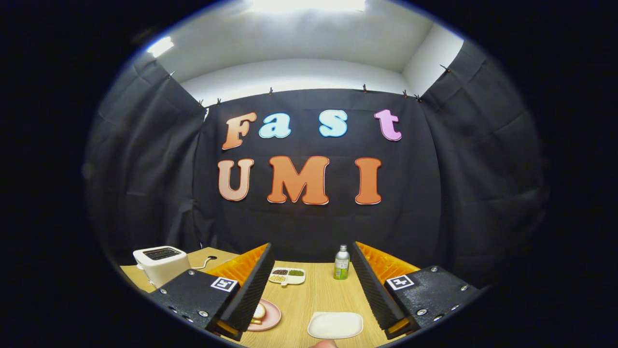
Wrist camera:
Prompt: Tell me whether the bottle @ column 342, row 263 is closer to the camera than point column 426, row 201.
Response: yes

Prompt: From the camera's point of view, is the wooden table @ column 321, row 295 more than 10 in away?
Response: yes

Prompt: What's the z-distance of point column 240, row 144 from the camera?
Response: 108.3 cm, roughly.

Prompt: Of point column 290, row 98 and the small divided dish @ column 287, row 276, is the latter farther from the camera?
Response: no

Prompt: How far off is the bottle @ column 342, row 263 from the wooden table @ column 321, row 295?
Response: The distance is about 17.2 cm.

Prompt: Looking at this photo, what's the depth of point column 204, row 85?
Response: Depth: 158.0 cm.

